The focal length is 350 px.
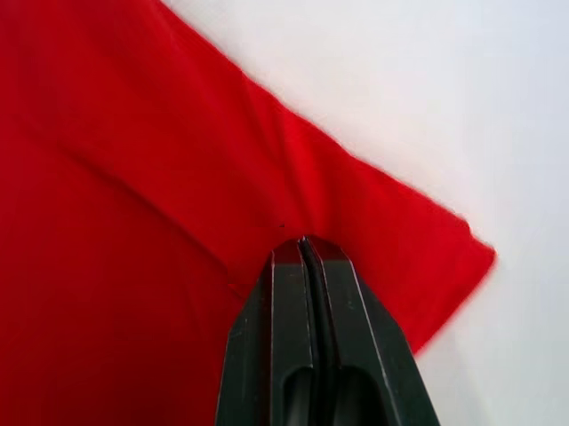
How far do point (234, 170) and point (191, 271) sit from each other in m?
0.031

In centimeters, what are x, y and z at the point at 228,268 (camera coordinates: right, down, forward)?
(-1.5, 1.6, 9.5)

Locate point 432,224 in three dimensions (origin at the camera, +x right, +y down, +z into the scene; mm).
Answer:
(44, 4, 104)

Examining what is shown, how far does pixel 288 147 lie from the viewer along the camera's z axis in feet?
0.321

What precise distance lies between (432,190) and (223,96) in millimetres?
66

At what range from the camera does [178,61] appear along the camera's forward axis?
94 mm

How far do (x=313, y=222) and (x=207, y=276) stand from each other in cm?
3.3

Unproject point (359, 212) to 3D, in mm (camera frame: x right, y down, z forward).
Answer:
(22, 1, 103)

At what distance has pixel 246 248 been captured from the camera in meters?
0.092

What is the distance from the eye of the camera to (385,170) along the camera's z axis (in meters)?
0.105

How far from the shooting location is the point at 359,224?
103 mm

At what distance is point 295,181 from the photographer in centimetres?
9.9

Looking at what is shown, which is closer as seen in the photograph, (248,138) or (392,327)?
(392,327)

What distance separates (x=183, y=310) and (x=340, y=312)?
5.4 cm

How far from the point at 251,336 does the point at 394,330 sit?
26 millimetres

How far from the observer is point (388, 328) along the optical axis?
6.3 centimetres

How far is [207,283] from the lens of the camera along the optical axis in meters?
0.099

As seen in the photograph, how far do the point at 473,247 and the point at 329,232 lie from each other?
45 millimetres

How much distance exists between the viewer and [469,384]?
0.099 m

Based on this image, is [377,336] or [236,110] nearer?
[377,336]

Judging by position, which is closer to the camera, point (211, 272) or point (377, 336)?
point (377, 336)
